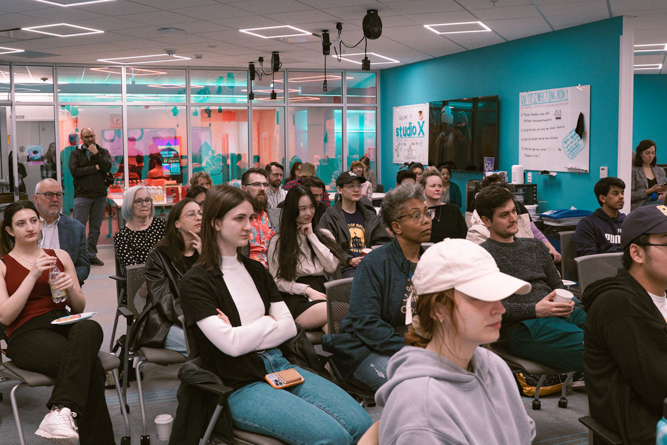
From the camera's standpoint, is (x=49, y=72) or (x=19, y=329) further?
(x=49, y=72)

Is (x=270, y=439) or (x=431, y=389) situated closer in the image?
(x=431, y=389)

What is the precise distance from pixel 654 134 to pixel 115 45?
1202 cm

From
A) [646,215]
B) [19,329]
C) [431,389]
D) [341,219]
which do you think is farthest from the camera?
[341,219]

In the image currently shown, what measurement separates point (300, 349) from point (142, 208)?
2.33 metres

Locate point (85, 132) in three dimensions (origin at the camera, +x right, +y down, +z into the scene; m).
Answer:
(-3.84, -1.39, 9.19)

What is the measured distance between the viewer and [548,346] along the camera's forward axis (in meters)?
3.01

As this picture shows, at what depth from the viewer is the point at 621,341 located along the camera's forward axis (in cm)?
195

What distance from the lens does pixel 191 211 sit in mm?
3788

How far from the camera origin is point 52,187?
4586mm

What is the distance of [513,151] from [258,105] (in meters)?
5.52

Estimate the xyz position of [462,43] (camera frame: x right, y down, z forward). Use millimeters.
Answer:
(2043, -2824, 9360)

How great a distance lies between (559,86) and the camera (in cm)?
813

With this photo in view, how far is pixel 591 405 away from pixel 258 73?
1087cm

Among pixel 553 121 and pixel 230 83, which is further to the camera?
pixel 230 83

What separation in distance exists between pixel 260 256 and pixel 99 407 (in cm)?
190

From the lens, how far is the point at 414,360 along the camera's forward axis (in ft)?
4.62

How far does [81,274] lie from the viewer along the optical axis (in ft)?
13.5

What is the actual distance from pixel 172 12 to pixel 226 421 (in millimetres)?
5859

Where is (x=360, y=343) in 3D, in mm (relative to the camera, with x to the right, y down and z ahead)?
(126, 558, 2771)

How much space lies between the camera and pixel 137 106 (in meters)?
11.7

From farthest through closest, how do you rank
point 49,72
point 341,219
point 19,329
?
point 49,72, point 341,219, point 19,329

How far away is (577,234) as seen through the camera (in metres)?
4.52
